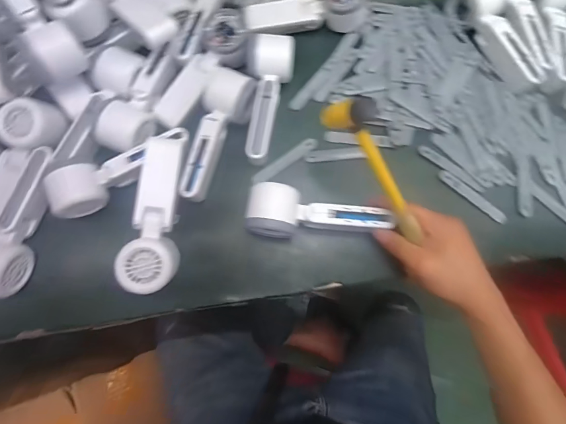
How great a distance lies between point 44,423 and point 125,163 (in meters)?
0.462

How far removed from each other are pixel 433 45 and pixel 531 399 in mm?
426

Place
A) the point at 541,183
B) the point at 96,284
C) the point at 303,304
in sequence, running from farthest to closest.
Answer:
the point at 303,304, the point at 96,284, the point at 541,183

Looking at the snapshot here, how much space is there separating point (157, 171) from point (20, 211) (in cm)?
15.3

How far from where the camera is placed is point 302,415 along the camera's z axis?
54.4 cm

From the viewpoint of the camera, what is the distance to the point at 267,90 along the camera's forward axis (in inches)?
17.28

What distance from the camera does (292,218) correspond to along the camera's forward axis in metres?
0.418

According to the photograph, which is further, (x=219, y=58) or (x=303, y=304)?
(x=303, y=304)

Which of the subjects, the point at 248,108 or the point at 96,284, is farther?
the point at 96,284

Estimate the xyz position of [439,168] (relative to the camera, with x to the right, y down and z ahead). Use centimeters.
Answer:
(19.9, -5.6, 46.6)

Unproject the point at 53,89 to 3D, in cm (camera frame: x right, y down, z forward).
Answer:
(-26.1, -14.0, 41.9)

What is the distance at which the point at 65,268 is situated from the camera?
552 millimetres

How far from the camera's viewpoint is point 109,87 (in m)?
0.457

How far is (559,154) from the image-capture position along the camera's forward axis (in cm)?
47.2

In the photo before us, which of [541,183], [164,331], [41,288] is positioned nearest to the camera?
[541,183]

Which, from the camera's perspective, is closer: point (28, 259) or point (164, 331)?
point (28, 259)

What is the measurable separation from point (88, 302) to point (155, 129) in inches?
12.12

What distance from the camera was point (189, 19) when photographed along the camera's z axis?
458mm

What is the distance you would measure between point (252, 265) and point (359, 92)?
0.860 ft

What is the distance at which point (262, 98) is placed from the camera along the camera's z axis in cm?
43.7

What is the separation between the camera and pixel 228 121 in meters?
0.453

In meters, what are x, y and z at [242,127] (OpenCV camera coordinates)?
(-0.050, -0.106, 0.458)
